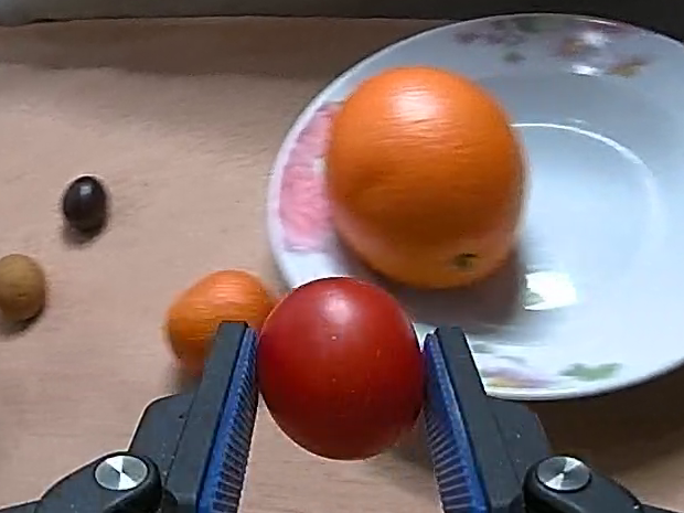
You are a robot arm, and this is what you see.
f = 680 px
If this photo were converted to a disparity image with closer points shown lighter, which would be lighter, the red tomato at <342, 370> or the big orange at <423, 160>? The red tomato
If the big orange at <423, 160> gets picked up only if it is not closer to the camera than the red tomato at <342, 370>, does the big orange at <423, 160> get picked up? Yes
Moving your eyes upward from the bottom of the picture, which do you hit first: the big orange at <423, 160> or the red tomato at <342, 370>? The red tomato
